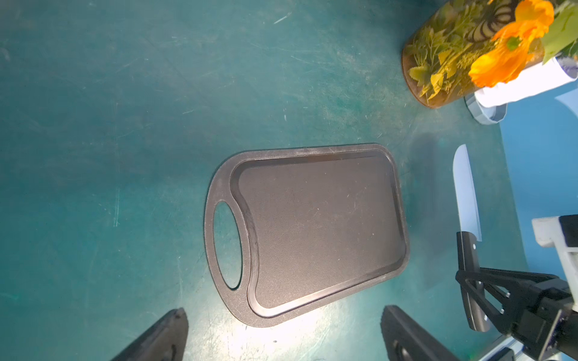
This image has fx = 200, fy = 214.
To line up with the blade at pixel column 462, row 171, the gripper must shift right.
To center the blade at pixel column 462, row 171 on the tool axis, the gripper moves 0.27 m to the right and 0.03 m down.
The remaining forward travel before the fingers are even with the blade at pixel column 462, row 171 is 0.23 m.
